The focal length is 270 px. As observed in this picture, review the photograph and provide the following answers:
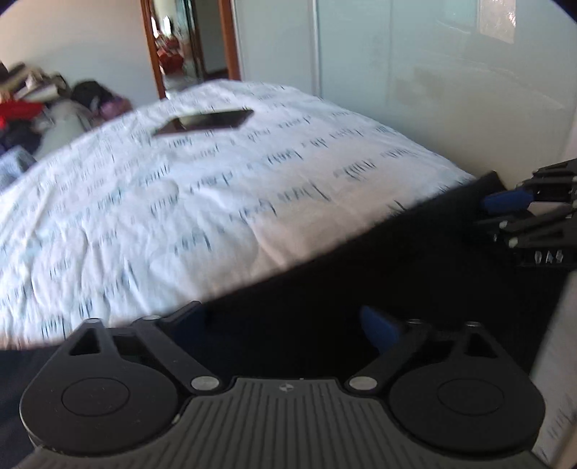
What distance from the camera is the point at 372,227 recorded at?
176 mm

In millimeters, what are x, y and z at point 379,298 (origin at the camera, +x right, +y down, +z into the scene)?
(54, 33, 144)

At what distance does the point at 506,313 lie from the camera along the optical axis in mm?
126

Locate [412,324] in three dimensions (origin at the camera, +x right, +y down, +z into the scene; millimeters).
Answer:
(51, 33, 95)

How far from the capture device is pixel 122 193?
0.246m

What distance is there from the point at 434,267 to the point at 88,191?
369 millimetres

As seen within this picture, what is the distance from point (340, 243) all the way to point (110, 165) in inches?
12.92

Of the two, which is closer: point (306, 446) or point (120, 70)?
point (306, 446)

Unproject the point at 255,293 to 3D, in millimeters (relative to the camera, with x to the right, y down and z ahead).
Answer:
(-17, 30, 150)

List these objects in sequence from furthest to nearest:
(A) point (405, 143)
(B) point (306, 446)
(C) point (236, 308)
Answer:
(A) point (405, 143) → (C) point (236, 308) → (B) point (306, 446)

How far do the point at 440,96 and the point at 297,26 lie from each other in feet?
1.852

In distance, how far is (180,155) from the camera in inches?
11.25

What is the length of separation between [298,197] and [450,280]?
12.7 centimetres

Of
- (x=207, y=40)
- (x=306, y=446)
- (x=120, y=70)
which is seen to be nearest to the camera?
(x=306, y=446)

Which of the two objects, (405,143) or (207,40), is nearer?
(405,143)

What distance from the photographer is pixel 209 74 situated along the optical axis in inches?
125.58

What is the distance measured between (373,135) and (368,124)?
0.038 metres

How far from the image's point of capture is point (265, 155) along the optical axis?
0.849ft

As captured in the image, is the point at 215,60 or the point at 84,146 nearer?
the point at 84,146

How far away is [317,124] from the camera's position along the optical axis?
0.300 metres

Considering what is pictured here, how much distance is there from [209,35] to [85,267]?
3904mm

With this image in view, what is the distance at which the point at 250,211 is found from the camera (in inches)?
7.94

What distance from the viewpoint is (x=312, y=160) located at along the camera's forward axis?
243 mm
